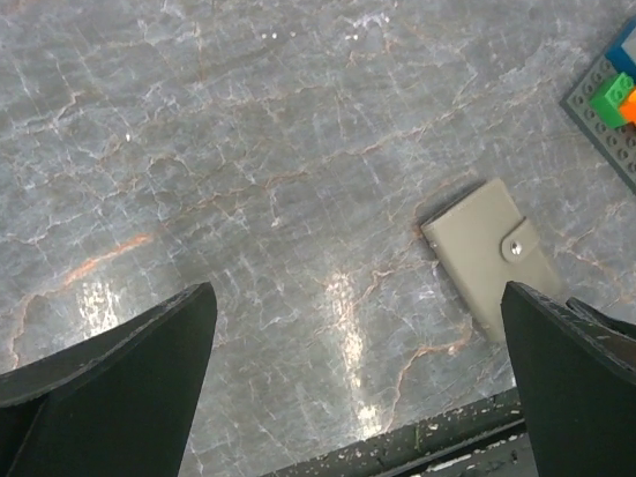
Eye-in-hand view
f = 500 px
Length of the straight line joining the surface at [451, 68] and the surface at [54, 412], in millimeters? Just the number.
378
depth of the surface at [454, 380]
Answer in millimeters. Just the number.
368
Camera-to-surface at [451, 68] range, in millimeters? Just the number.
387
